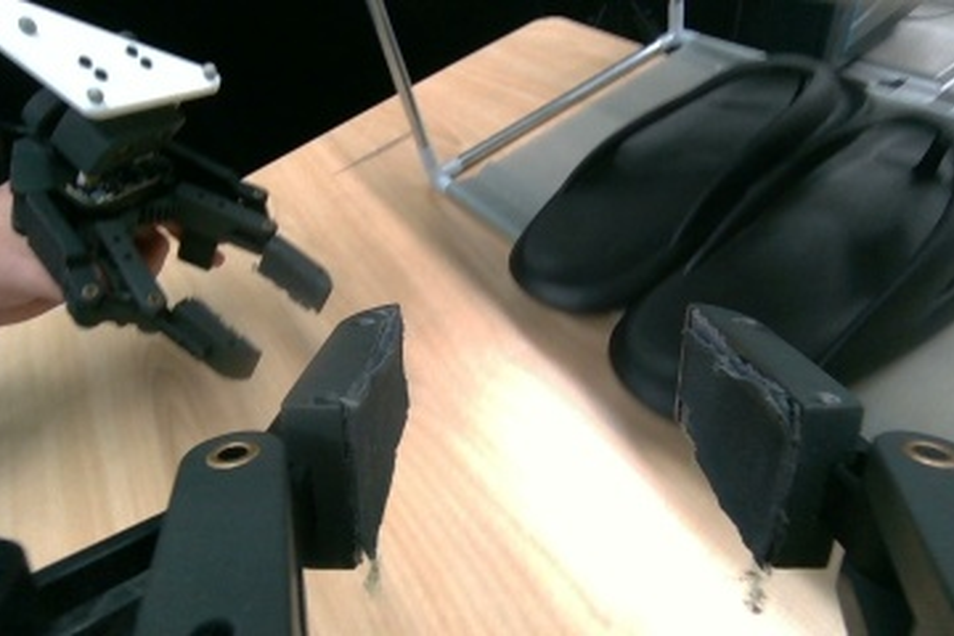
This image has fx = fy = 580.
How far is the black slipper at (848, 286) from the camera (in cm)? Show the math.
Physical span: about 10.2 cm
Edges: (770, 174), (894, 353)
Apparent span = sqrt((894 - 770)^2 + (353 - 174)^2) = 218 px
Depth = focal length * physical span / apparent span = 580 * 10.2 / 218 = 27.1 cm
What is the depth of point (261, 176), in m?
0.510
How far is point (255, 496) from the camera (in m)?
0.061
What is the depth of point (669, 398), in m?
0.246
